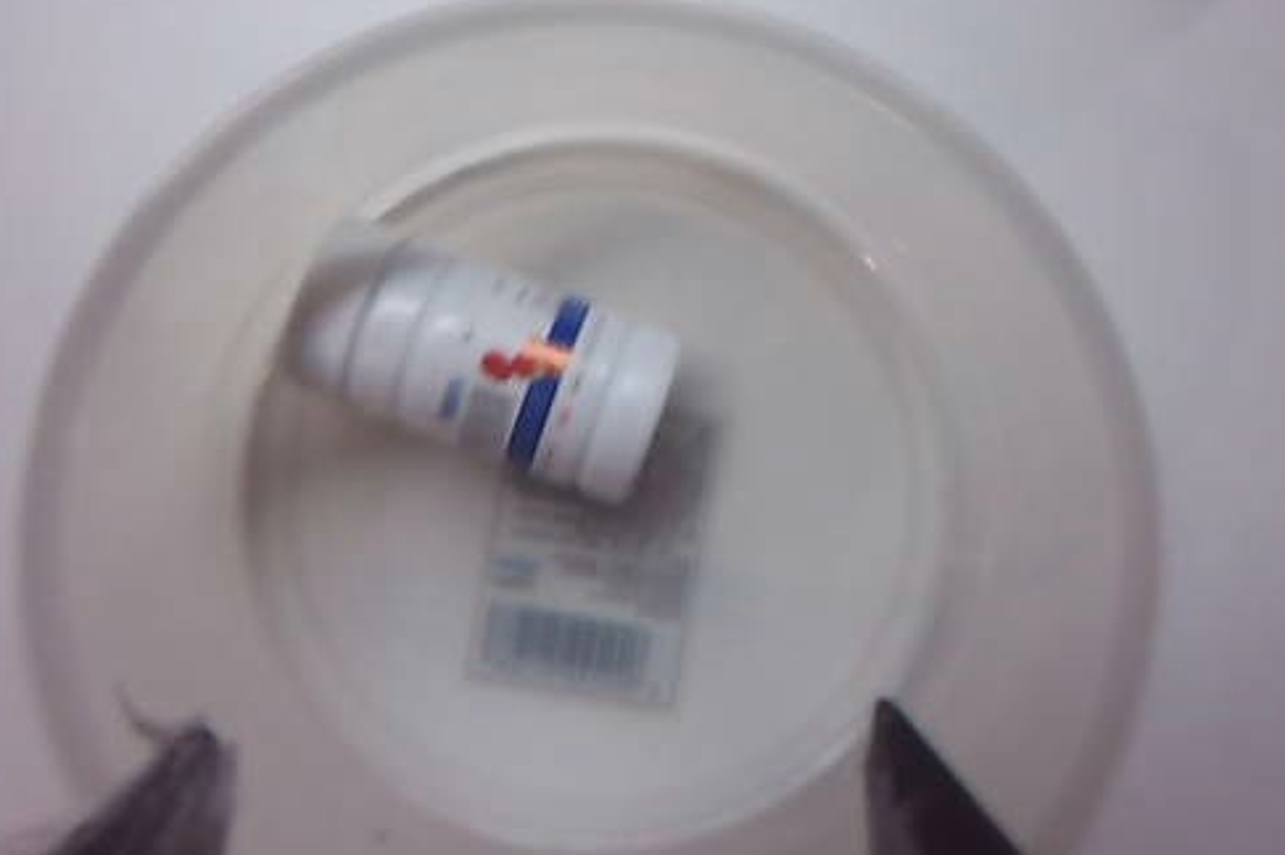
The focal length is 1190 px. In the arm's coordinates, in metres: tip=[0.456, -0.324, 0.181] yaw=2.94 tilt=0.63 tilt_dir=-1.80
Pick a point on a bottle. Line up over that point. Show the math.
Bottle: at (500, 365)
Spot straight below the gripper: (594, 565)
Offset right in the picture ≈ -0.015 m
Offset up in the picture ≈ 0.036 m
Picture right, in the arm's axes = (cos(yaw), sin(yaw)) = (cos(2.94), sin(2.94)) = (-0.980, 0.200)
Picture up, in the arm's axes = (-sin(yaw), cos(yaw)) = (-0.200, -0.980)
Move = offset right × picture right + offset up × picture up = -0.015 × (-0.980, 0.200) + 0.036 × (-0.200, -0.980) = (0.007, -0.038) m
New position = tip + move = (0.456, -0.324) + (0.007, -0.038) = (0.463, -0.362) m
Distance to move = √(0.007² + (-0.038)²) = 0.039 m
Already lined up (within 0.02 m)? 0.039 ≥ 0.02, so no
